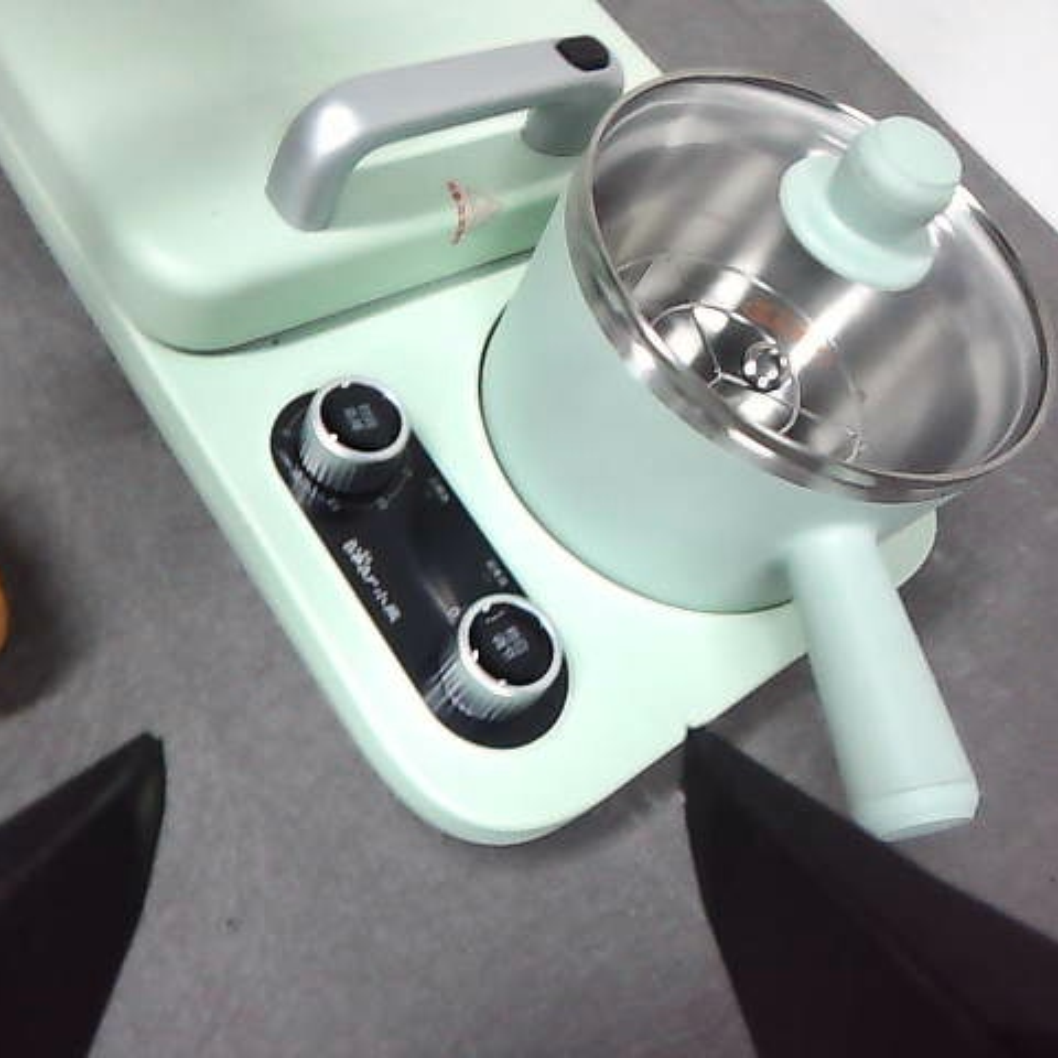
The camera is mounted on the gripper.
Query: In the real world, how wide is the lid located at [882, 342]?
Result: Maybe 156 millimetres.
